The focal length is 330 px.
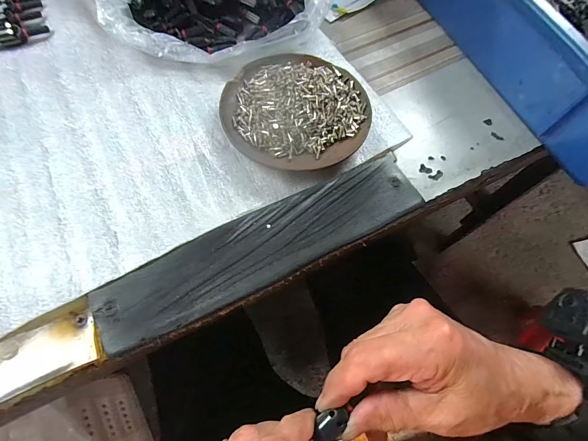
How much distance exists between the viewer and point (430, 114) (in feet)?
0.946

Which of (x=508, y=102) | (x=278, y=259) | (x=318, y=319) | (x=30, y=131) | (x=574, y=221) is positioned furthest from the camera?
(x=574, y=221)

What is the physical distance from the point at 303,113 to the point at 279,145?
1.18 inches

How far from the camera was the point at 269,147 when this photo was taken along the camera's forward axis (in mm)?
246

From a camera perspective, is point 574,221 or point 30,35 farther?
point 574,221

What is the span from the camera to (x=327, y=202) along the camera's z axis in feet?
0.766

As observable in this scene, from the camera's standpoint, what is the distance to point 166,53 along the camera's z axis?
10.62 inches

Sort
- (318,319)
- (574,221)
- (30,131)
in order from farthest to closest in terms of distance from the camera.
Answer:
(574,221) > (318,319) > (30,131)

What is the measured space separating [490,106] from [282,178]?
0.204m

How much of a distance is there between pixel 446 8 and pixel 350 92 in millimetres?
157

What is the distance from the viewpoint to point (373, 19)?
1.101 ft

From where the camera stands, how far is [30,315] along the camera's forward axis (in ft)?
0.628

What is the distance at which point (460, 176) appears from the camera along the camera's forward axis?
262 mm

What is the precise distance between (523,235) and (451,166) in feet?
2.996

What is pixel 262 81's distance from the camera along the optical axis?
0.850ft

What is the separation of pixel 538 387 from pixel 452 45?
30.0 cm

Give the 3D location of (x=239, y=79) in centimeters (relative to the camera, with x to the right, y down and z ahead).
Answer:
(-4.5, -11.6, 26.9)

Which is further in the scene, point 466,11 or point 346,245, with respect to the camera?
point 466,11

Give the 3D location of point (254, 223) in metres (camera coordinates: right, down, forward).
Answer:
(-0.027, 0.002, 0.224)

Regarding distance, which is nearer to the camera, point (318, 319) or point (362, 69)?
point (362, 69)

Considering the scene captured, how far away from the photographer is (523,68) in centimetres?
26.7

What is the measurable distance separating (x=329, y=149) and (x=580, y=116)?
18.1cm

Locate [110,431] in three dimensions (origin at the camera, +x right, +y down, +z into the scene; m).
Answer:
(-0.336, 0.386, 0.601)
